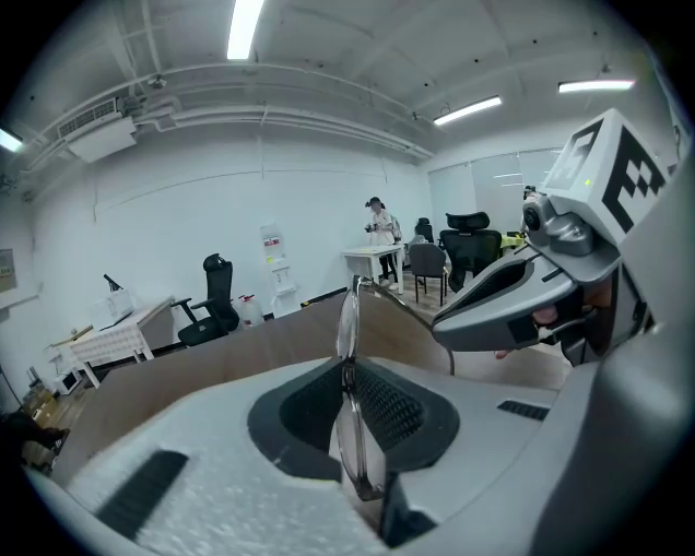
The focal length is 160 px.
<question>Need the farther of the surface at 416,138 and the surface at 421,346 from the camera.</question>
<answer>the surface at 416,138</answer>
<question>Need the farther of the surface at 374,352 and the surface at 326,215 from the camera.</question>
<answer>the surface at 326,215</answer>
<question>Need the farther of the surface at 314,227 and the surface at 245,186 from the camera.</question>
<answer>the surface at 314,227</answer>
<question>what is distance of the surface at 368,333 to the camera</question>
<answer>approx. 0.46 m</answer>
<question>how far apart the surface at 326,215 and the surface at 314,227</question>
<answer>approx. 0.29 m</answer>
